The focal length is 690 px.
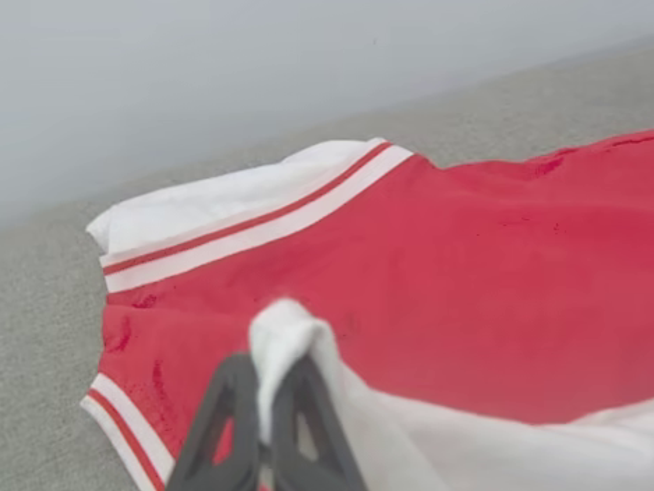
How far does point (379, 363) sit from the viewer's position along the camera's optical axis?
0.869ft

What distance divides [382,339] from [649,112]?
0.825 ft

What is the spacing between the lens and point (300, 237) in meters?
0.318

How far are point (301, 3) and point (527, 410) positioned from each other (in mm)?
414

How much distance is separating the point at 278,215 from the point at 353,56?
32.7cm

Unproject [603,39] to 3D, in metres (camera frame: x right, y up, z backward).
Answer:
(0.281, 0.208, -0.727)

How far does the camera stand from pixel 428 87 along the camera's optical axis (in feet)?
2.166

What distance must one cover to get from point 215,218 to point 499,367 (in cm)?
14.4

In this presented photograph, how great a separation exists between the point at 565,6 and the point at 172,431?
1.978ft

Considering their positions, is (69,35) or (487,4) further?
(487,4)

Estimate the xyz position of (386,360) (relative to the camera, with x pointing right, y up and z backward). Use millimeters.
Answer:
(24, -46, -266)

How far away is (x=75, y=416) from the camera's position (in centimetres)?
25.1

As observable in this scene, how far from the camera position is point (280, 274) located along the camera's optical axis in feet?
1.004

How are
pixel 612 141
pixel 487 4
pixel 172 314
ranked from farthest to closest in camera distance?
pixel 487 4 → pixel 612 141 → pixel 172 314

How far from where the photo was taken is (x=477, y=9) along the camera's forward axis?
0.639 meters

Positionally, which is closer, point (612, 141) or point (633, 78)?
point (612, 141)

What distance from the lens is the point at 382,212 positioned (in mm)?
337

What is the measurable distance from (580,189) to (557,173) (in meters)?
0.019

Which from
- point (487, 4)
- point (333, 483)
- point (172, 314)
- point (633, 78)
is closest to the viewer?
point (333, 483)

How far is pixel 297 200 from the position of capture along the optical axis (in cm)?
32.9

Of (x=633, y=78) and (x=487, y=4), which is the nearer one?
(x=633, y=78)

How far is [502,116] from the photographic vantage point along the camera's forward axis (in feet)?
1.411

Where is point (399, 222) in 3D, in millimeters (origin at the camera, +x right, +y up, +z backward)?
(35, 11, -333)
